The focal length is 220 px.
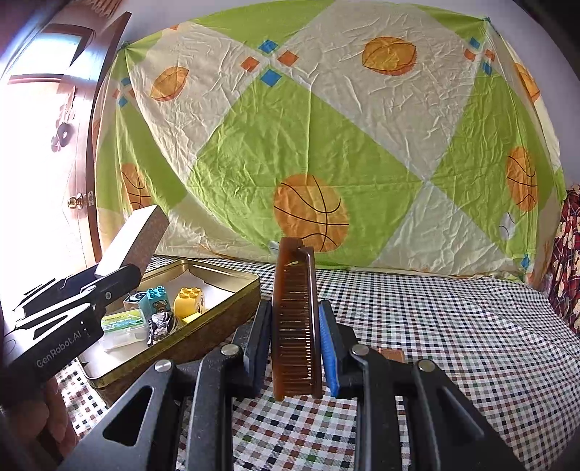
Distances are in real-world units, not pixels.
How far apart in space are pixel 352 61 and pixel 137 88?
0.619 m

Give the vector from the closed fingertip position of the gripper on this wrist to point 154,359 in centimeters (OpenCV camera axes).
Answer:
(-13.3, 6.9, 3.4)

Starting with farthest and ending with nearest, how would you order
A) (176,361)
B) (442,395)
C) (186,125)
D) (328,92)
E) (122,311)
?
(186,125) > (328,92) > (122,311) > (176,361) > (442,395)

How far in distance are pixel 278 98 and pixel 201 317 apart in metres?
0.431

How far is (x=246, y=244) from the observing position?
0.523 meters

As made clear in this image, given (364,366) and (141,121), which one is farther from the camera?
(141,121)

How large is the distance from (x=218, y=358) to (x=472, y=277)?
554 mm

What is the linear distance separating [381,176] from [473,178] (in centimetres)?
22.0

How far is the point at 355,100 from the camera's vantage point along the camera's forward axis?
362 millimetres

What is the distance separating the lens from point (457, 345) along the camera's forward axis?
21.8 centimetres

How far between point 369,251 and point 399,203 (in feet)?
0.382

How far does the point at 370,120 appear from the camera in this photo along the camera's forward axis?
368 mm

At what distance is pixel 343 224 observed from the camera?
17.12 inches

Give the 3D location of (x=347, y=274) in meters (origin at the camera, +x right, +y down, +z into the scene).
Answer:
(0.120, 0.054, 0.472)

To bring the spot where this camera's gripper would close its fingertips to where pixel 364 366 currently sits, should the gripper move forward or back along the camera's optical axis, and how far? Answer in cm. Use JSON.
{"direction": "back", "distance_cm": 6.3}

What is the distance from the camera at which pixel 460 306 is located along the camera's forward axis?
30.6cm

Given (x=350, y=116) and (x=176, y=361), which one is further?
(x=350, y=116)

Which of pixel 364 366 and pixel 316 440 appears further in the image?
pixel 316 440

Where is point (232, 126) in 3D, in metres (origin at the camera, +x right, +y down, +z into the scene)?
(-0.130, -0.269, 0.421)

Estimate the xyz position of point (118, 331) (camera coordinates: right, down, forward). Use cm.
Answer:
(-21.7, 10.2, 20.1)

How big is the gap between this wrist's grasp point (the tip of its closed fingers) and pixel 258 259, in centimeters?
41.2

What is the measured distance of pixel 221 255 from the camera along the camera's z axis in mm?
555

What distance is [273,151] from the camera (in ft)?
1.386

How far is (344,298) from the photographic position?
0.372m

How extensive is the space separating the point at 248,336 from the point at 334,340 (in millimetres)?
35

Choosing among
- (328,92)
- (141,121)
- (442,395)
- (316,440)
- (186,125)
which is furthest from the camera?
(141,121)

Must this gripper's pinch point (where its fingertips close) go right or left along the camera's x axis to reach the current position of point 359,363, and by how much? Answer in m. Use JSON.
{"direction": "right", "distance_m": 0.022}
